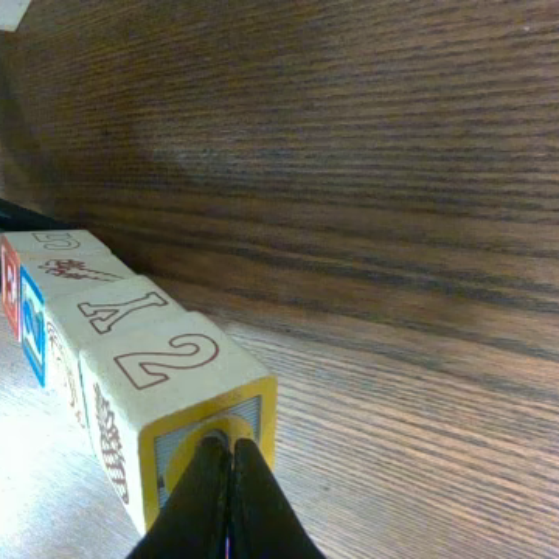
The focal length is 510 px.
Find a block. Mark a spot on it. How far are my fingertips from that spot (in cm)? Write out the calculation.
Where the fingertips would meet: pixel (222, 462), depth ≈ 9.5 cm
Block: pixel (177, 387), depth ≈ 9.2 cm
Forward = object depth - fingertip depth = 9.2 - 9.5 = -0.3 cm
Right of the fingertips ≈ -0.8 cm
Down from the fingertips ≈ -1.5 cm
Total distance = sqrt(forward^2 + right^2 + down^2) = sqrt((-0.3)^2 + (-0.8)^2 + (-1.5)^2) = 1.7 cm
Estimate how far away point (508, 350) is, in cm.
10.8
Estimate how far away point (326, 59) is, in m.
0.120
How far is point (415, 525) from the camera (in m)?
0.130
